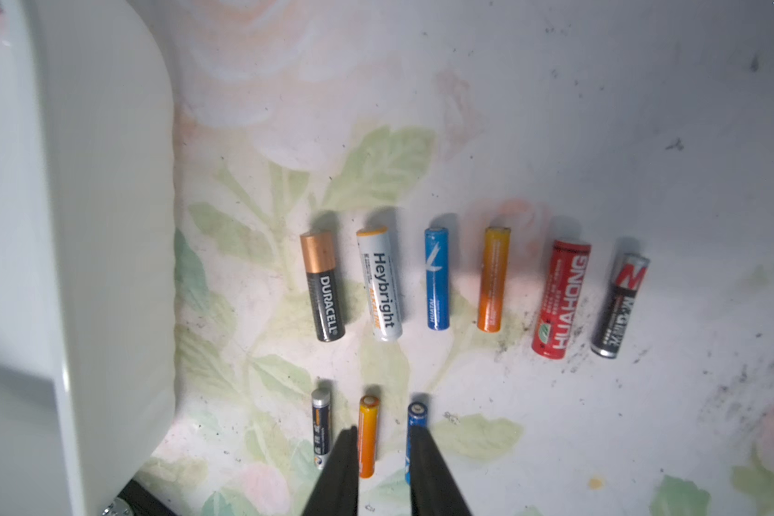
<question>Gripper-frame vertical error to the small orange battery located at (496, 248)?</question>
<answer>3.4 cm up</answer>
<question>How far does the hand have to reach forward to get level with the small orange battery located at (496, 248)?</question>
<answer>5.6 cm</answer>
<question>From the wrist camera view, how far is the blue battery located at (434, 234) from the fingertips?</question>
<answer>7.5 cm</answer>
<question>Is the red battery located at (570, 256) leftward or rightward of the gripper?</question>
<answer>Right</answer>
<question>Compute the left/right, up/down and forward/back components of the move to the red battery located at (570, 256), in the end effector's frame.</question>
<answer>7.7 cm right, 3.4 cm up, 5.0 cm forward</answer>
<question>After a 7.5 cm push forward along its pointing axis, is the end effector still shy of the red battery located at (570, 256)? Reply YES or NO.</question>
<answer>NO</answer>
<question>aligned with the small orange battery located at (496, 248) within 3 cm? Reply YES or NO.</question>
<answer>NO</answer>
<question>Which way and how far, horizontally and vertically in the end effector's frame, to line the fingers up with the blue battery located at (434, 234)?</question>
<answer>2.5 cm right, 3.8 cm up</answer>
